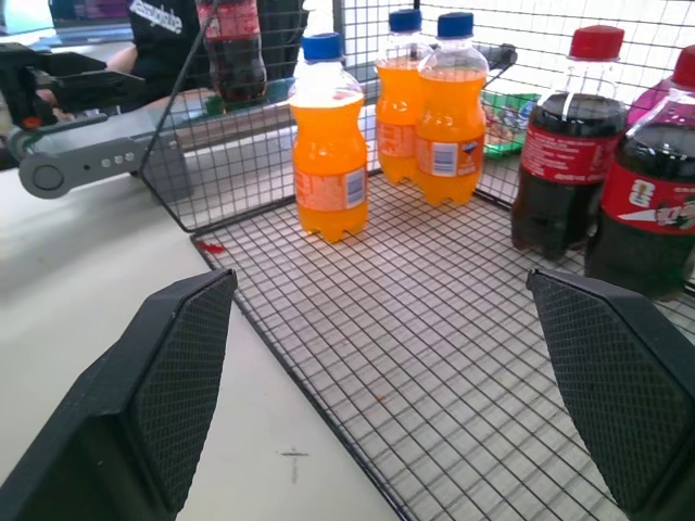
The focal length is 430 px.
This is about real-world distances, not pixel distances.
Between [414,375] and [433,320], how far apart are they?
49mm

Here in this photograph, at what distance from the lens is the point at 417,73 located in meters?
0.390

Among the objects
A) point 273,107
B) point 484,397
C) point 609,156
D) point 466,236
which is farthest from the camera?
point 273,107

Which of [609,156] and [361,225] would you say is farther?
[361,225]

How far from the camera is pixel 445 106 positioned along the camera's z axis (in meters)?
0.363

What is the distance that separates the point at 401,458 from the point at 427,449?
0.048ft

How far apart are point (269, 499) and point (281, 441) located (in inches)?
1.19

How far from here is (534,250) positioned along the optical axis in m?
0.335

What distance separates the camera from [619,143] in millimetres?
251

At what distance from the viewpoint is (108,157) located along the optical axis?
39.7 centimetres

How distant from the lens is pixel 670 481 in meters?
0.061

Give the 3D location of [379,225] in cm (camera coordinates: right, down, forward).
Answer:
(3.3, -3.2, 39.7)

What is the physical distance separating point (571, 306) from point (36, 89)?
1.440 ft

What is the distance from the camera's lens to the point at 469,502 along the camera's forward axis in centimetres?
19.6

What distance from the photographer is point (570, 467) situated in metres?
0.206

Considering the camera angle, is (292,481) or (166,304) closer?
(166,304)

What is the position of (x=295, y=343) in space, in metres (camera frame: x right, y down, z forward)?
(-0.031, 0.055, 0.282)

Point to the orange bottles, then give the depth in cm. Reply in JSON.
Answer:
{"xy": [329, 151], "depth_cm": 32.8}
